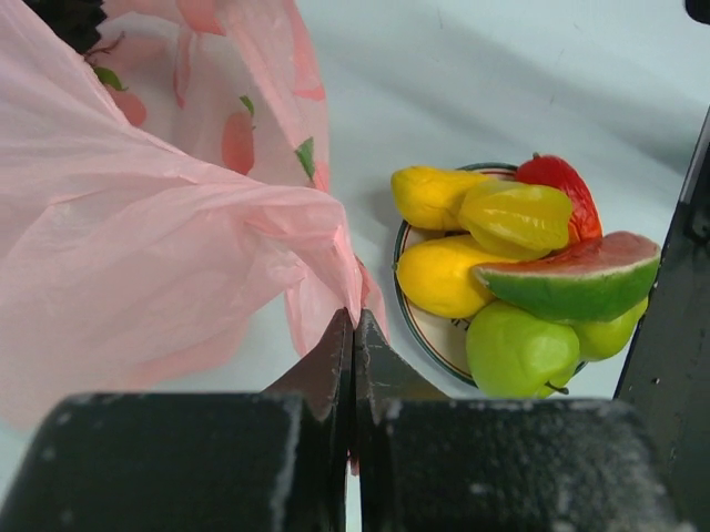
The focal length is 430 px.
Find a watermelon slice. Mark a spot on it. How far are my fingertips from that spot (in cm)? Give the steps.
Where the fingertips would meet: at (353, 321), depth ≈ 14.9 cm
Watermelon slice: at (592, 282), depth ≈ 27.4 cm
Ahead = object depth - fingertip depth = 27.4 - 14.9 = 12.5 cm
Right of the fingertips ≈ 15.1 cm
Down from the fingertips ≈ -1.0 cm
Straight-line distance = √(ahead² + right² + down²) = √(12.5² + 15.1² + (-1.0)²) = 19.6 cm
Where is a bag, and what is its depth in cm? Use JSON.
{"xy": [149, 235], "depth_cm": 22.1}
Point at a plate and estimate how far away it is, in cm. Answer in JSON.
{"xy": [439, 337], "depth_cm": 35.6}
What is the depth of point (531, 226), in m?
0.301
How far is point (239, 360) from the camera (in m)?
0.336
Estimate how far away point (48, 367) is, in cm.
29.1
